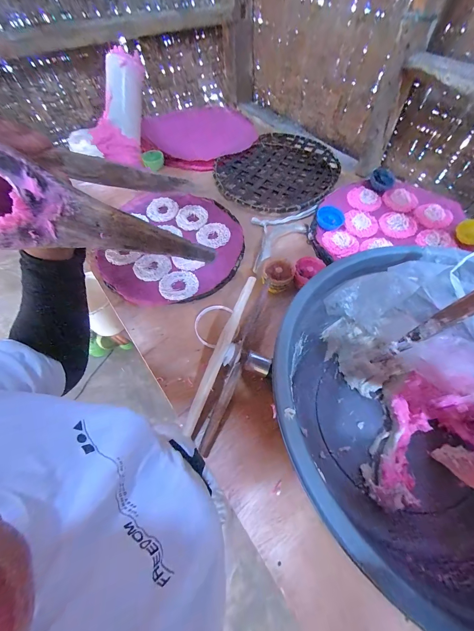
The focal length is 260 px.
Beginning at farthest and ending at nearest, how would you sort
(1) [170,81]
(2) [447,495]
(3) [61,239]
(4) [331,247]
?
(1) [170,81] → (4) [331,247] → (2) [447,495] → (3) [61,239]

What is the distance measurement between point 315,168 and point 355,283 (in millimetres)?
566

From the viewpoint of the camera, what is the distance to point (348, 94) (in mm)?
836

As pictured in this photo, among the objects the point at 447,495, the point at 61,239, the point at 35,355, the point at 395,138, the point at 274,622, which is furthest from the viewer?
the point at 274,622

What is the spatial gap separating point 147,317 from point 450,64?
86.3 cm

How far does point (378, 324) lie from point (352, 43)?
0.90m

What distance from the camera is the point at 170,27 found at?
895 mm

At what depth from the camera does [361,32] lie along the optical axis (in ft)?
2.37

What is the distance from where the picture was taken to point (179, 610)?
0.17 metres

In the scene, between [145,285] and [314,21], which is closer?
[145,285]

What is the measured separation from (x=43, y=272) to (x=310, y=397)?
41.4cm

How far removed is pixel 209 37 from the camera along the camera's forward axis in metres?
0.96

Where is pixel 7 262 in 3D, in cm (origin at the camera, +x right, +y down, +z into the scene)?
(-90.8, -21.2, 101.5)

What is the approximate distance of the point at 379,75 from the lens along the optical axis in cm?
73.7

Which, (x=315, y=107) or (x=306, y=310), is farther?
(x=315, y=107)

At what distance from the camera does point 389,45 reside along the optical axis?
2.272 feet

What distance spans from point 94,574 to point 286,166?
2.984 ft

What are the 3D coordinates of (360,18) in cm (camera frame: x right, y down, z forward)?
(34.2, -82.5, 71.0)

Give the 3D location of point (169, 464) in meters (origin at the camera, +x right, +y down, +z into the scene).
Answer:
(-0.083, 0.183, 0.315)

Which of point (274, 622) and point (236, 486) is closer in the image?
point (236, 486)

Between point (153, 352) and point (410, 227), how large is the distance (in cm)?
61.8

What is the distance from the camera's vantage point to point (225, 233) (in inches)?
24.25

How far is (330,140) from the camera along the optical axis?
3.148 feet
